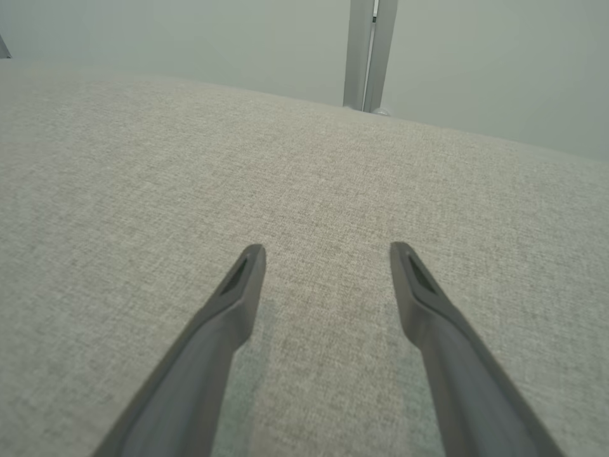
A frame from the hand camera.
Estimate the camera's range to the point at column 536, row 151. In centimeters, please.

23.8 cm

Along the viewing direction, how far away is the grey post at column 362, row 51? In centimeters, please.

53.1 cm

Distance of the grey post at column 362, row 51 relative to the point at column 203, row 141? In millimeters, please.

436 mm

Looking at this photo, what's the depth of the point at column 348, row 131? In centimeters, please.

23.9 cm

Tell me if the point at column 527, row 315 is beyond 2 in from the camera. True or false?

true

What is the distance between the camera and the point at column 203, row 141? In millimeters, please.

214 mm

